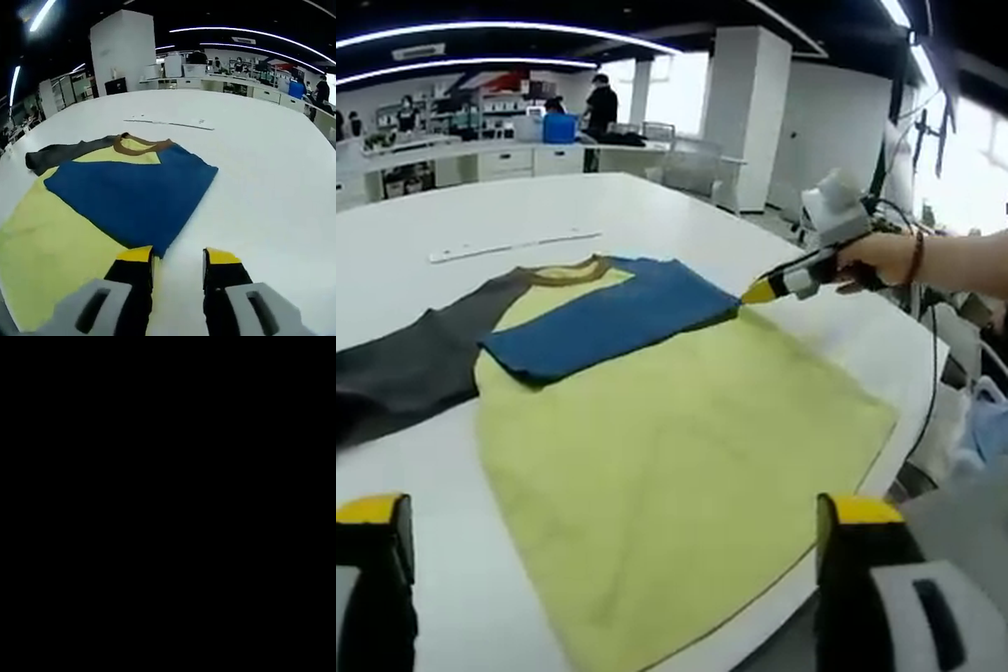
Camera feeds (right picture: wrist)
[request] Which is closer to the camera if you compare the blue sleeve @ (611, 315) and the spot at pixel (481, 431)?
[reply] the spot at pixel (481, 431)
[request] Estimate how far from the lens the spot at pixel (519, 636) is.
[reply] approximately 11.7cm
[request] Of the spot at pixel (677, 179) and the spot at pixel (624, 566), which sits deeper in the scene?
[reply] the spot at pixel (677, 179)
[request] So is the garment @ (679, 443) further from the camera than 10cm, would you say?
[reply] yes
